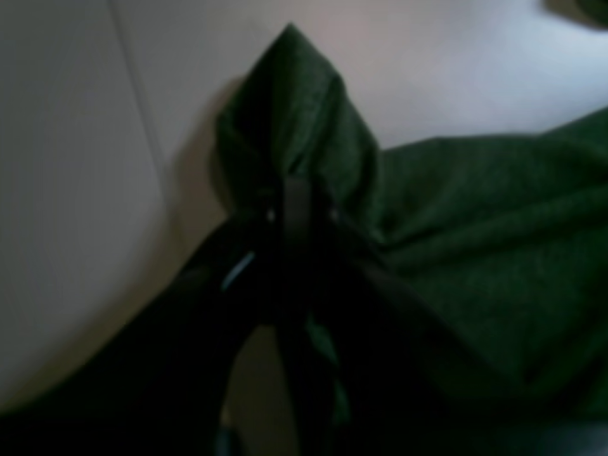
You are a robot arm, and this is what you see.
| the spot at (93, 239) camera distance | 129mm |
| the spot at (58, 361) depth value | 124mm |
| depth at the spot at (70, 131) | 131mm |
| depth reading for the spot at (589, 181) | 147mm |
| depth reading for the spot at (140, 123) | 134mm |
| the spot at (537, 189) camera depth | 144mm |
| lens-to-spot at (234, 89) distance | 139mm |
